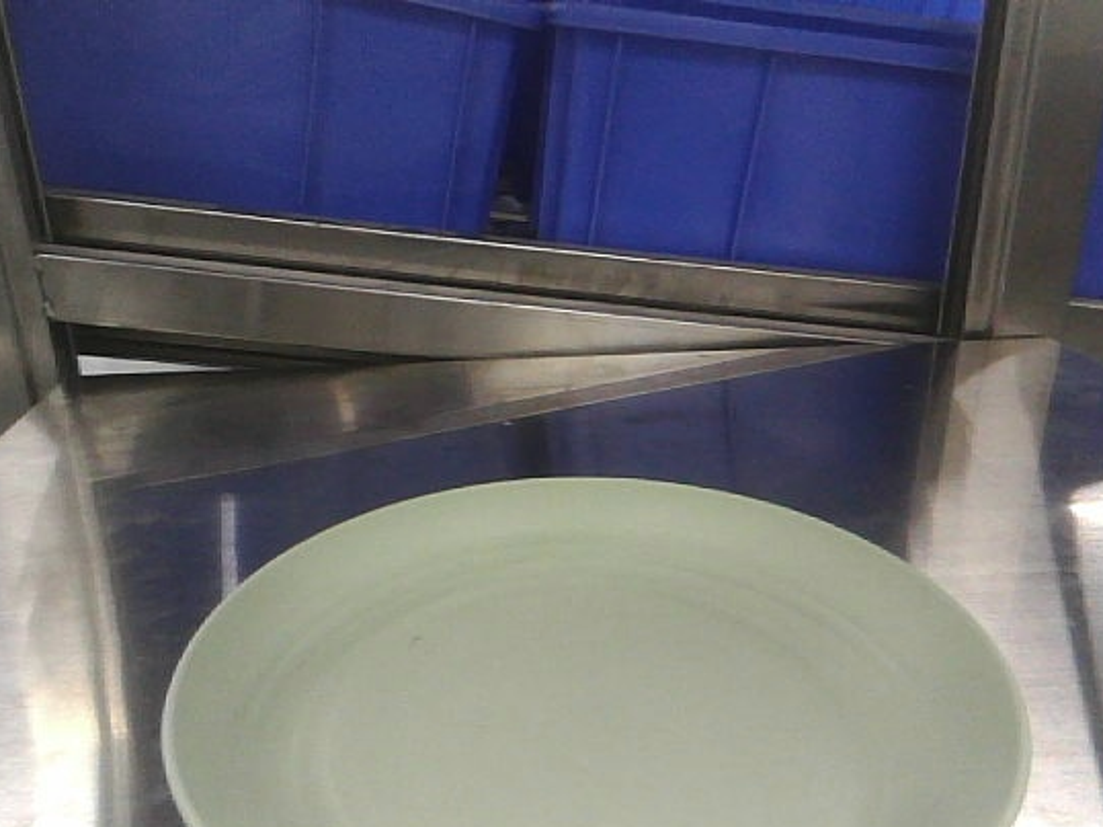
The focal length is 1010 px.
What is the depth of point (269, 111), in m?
0.682
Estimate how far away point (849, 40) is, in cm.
65.7
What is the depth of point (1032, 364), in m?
0.656
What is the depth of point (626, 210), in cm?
68.3
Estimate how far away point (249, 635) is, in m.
0.310
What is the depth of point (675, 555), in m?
0.368
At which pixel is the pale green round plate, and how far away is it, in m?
(532, 729), 0.286 m
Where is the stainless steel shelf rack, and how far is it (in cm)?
(222, 378), 66.8 cm
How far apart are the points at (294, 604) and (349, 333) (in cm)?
31.8
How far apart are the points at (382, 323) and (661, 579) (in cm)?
31.9
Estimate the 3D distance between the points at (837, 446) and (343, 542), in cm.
50.5
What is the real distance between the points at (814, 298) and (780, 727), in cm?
46.1
